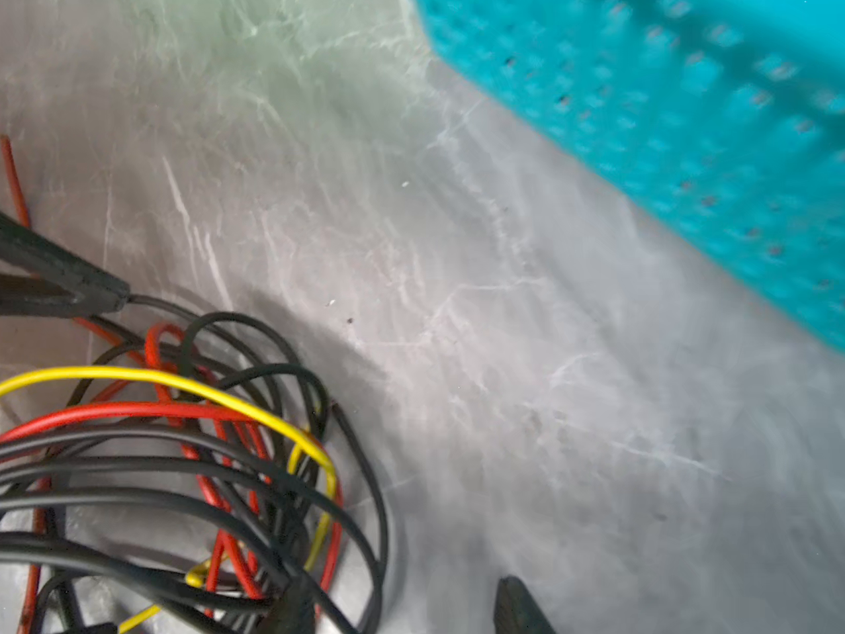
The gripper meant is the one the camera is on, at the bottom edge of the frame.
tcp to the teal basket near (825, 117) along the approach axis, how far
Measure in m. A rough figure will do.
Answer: 0.03 m
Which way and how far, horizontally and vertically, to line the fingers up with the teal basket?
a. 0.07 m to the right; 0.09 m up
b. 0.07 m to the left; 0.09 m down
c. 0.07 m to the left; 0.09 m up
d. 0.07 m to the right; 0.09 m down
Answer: a
